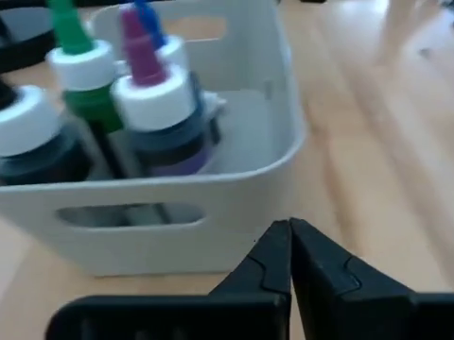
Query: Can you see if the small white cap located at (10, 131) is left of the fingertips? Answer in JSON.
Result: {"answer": true}
